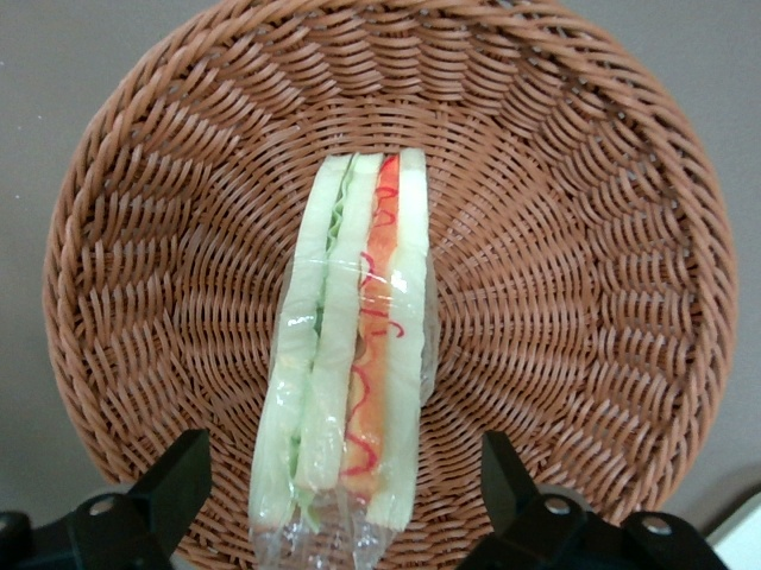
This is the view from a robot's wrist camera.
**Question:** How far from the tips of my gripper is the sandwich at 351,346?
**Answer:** 0.038 m

